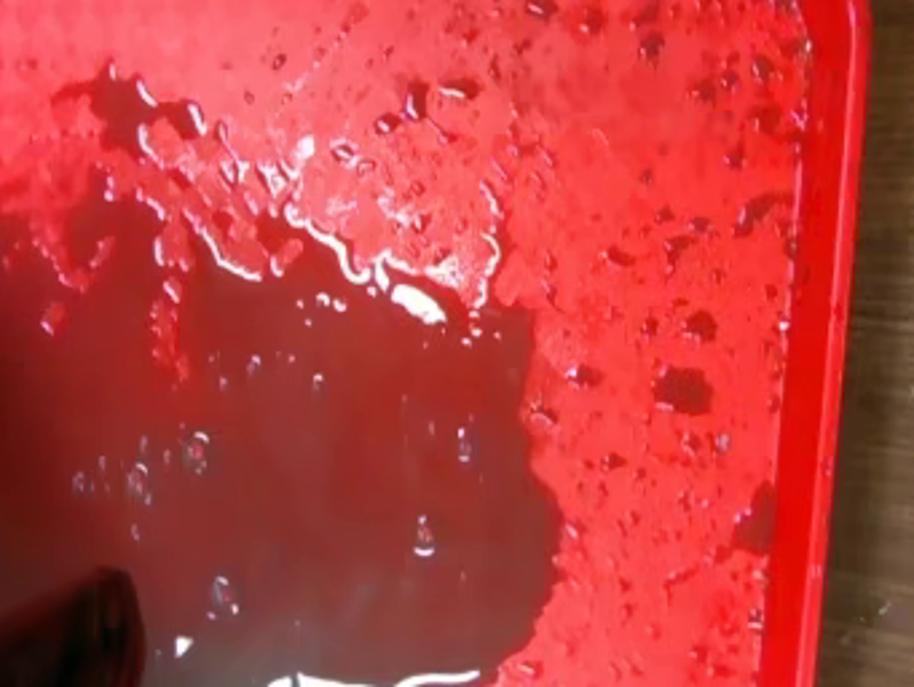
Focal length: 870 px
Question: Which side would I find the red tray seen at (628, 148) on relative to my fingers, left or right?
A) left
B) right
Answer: B

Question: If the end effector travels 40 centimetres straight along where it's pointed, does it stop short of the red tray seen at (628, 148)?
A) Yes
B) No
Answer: B

